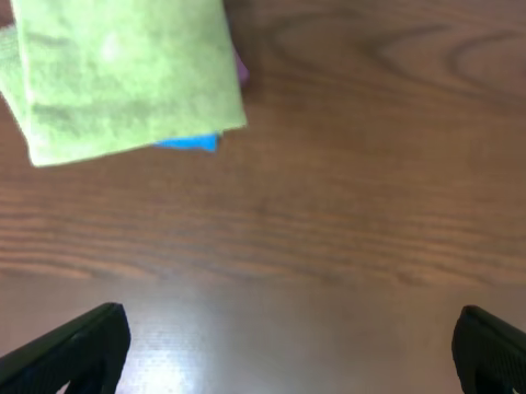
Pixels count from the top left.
[request] How far is the fingertip position from the cloth @ (129, 81)? Measure in m. Format: JSON
[reply] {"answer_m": 0.234}
